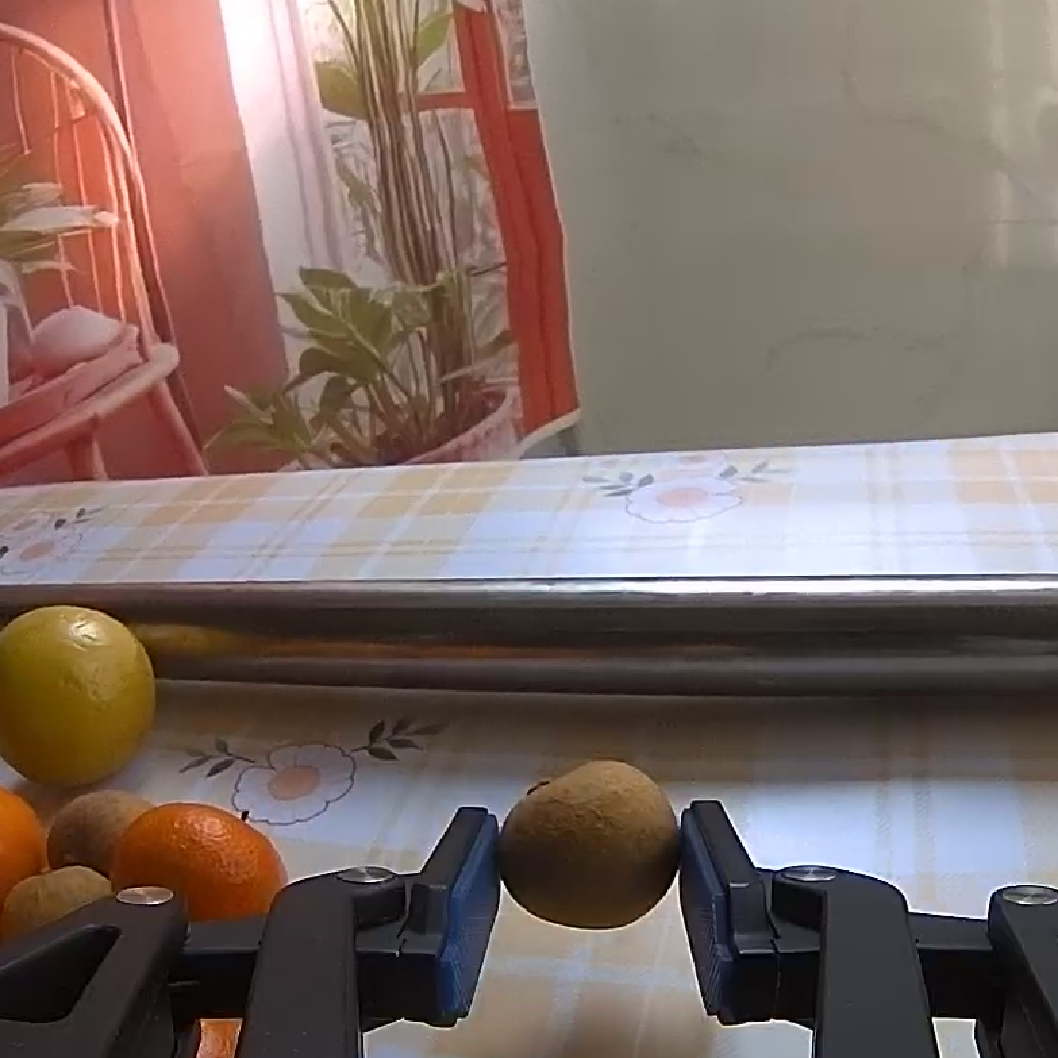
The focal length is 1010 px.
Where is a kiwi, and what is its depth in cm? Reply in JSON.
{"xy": [593, 841], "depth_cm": 13.1}
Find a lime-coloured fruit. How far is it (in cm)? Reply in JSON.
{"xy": [68, 670], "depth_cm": 22.3}
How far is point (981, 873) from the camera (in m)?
0.177
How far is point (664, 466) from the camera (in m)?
0.367
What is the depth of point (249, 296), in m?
0.869
